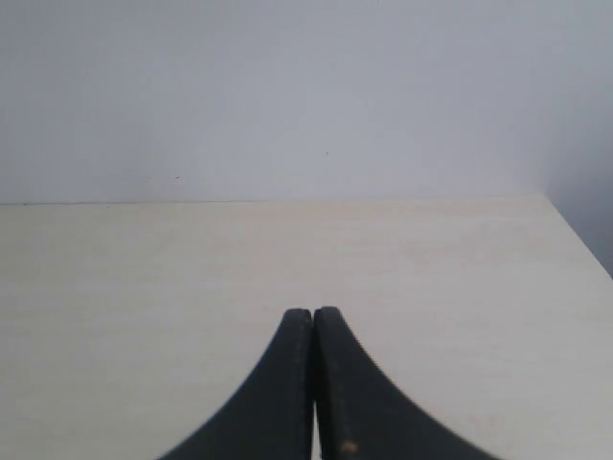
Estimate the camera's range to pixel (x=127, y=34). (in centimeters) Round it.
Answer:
54
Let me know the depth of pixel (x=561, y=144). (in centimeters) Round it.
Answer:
67
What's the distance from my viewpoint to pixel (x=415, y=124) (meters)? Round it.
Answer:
0.64
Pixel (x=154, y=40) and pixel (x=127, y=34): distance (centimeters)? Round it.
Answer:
3
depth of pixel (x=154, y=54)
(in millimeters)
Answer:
556
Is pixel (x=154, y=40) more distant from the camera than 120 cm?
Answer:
no
